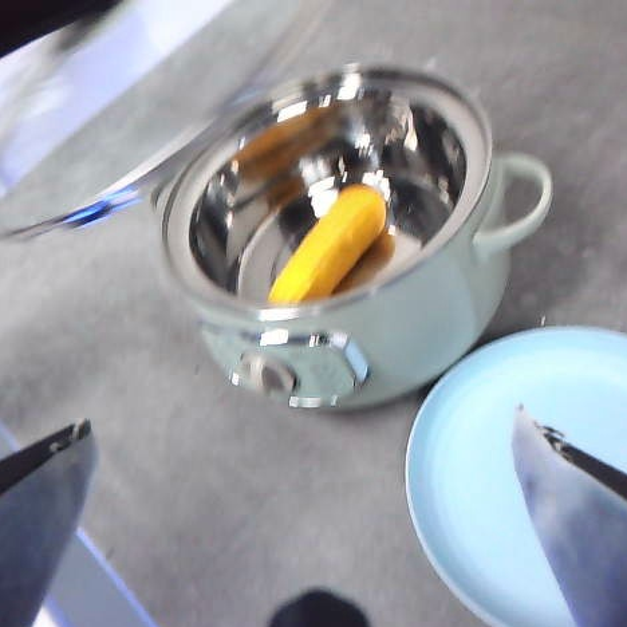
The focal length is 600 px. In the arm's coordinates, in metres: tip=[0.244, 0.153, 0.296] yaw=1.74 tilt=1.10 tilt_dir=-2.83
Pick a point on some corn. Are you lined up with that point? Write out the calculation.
Corn: at (328, 245)
Going straight down, the gripper lands: below the picture
Gap right in the picture ≈ -0.034 m
Gap up in the picture ≈ 0.263 m
Picture right, in the arm's axes = (cos(yaw), sin(yaw)) = (cos(1.74), sin(1.74)) = (-0.168, 0.986)
Picture up, in the arm's axes = (-sin(yaw), cos(yaw)) = (-0.986, -0.168)
Move = gap right * picture right + gap up * picture up = -0.034 * (-0.168, 0.986) + 0.263 * (-0.986, -0.168) = (-0.254, -0.078) m
Target = tip + move = (0.244, 0.153) + (-0.254, -0.078) = (-0.010, 0.075) m
Length of the move = sqrt((-0.254)^2 + (-0.078)^2) = 0.266 m
Lined up (within 0.02 m)? 0.266 >= 0.02, so no
